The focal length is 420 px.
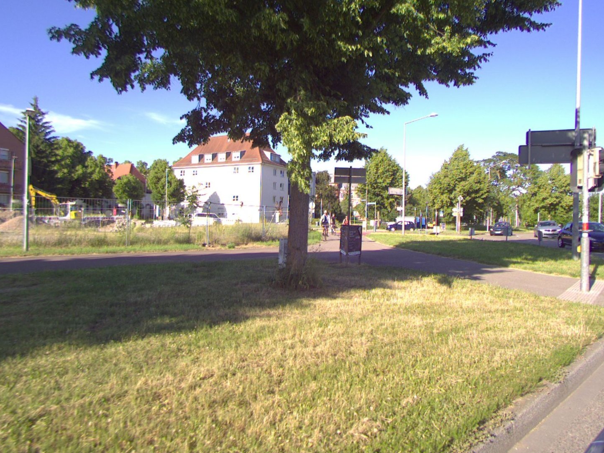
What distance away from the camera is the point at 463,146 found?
61.7m

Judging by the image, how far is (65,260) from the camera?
1149 centimetres

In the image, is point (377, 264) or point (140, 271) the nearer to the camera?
point (140, 271)

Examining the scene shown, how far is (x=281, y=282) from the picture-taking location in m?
7.94

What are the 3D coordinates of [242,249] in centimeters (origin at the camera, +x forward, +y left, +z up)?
(1697, 244, -89)

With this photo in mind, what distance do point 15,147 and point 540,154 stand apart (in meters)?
58.7

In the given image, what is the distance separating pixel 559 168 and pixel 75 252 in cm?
7439

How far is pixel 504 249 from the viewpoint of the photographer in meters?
19.7

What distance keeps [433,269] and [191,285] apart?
7330 mm

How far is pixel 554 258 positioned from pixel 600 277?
11.6 ft

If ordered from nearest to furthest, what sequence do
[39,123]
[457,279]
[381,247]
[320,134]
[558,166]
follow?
[320,134], [457,279], [381,247], [39,123], [558,166]

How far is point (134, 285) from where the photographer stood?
7.83m

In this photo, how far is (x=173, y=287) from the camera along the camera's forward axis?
7.54 meters

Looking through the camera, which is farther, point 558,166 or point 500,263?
point 558,166

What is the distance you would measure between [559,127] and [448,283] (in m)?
10.3

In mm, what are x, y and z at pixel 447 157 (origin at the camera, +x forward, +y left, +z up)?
(62611, -21606, 9980)

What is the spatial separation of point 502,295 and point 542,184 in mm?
72852

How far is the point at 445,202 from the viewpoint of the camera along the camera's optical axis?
61.5 m

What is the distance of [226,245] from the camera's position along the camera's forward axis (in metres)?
17.5

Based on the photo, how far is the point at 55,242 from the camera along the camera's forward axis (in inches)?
579

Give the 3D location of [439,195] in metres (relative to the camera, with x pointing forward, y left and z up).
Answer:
(61.24, -20.01, 4.32)

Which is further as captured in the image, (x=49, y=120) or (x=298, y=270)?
(x=49, y=120)

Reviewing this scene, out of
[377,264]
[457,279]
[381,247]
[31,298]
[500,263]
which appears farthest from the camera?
[381,247]
